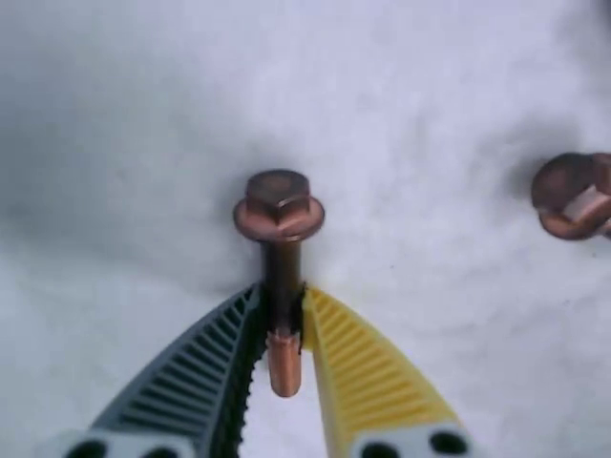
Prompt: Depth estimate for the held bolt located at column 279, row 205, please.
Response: 91 millimeters

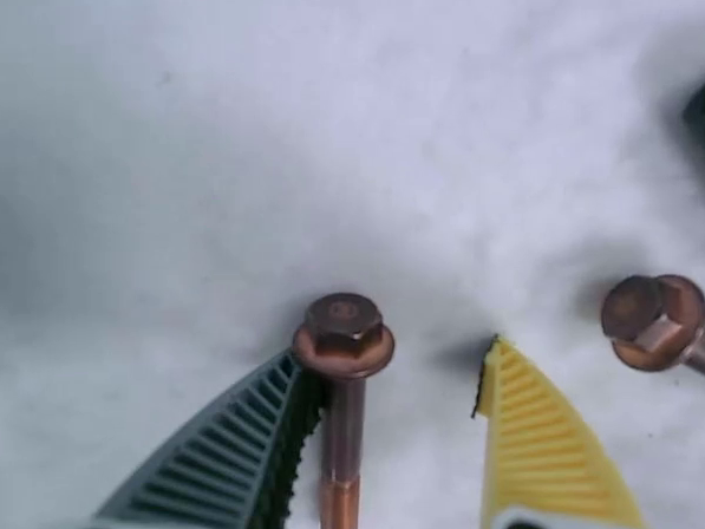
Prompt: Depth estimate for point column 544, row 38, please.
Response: 80 millimeters

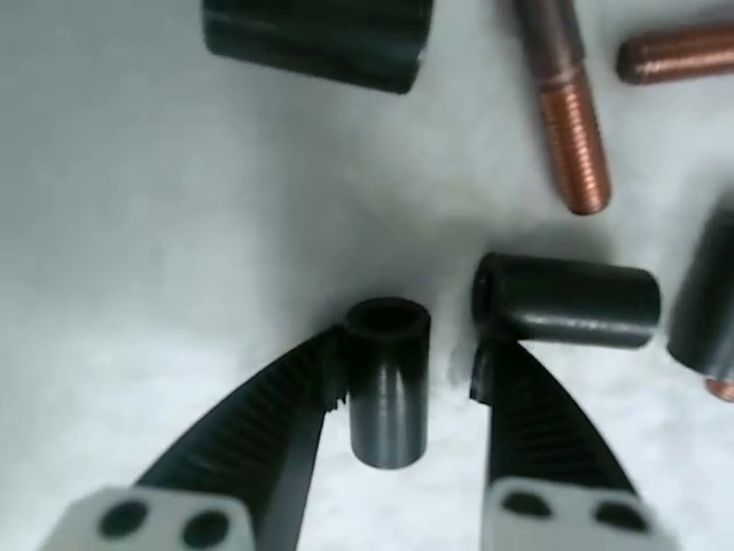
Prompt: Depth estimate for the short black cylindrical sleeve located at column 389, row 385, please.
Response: 103 millimeters

